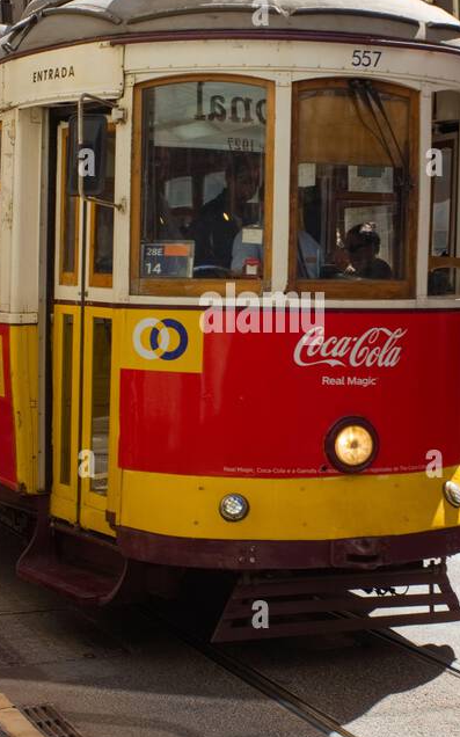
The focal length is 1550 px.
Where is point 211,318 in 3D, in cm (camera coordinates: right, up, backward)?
(-9, 24, -730)

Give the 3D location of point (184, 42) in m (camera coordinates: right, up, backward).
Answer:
(-0.22, 1.56, -7.42)

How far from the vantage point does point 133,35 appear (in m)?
7.54

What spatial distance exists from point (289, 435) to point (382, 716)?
1.36 m

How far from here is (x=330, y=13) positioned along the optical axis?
24.3ft

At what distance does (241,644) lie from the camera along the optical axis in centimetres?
815

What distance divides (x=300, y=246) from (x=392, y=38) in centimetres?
112

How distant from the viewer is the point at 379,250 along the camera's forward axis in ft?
24.7

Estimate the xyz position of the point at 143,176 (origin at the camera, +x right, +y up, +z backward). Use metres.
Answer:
(-0.42, 0.92, -7.49)

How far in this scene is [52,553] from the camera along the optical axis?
8687 mm

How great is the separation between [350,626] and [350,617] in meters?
0.45

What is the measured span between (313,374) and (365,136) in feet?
3.91

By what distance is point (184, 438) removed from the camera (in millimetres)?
7315

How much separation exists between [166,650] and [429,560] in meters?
1.45

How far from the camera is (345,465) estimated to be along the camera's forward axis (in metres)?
7.33

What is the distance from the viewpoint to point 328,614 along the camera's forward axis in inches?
336

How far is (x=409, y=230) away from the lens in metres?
7.59

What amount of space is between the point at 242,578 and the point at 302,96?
7.58 feet
